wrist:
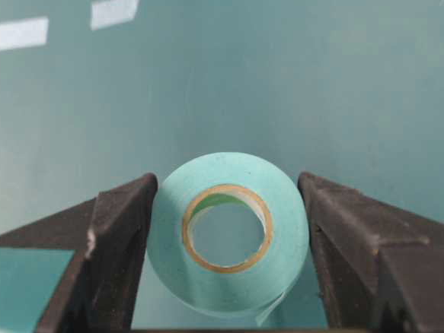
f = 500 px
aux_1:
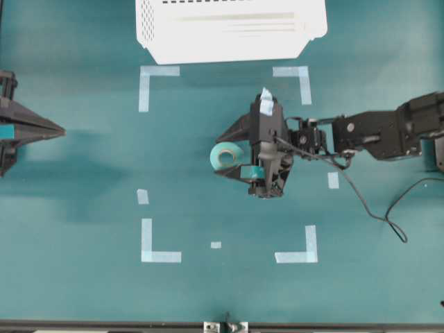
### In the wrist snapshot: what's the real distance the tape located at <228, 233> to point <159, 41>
approx 11.3 cm

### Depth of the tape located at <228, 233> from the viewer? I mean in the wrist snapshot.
The tape located at <228, 233> sits about 21.6 cm away.

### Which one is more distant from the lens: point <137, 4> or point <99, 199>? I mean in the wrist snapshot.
Point <137, 4> is farther.

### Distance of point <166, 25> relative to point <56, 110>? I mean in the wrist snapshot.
Straight line: 7.4 cm.

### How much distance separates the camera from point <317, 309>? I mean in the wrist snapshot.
It's roughly 19.9 cm from the lens.

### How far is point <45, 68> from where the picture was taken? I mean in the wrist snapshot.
It's about 26.5 cm away.

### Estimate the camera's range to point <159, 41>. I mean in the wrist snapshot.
That's 26.3 cm.

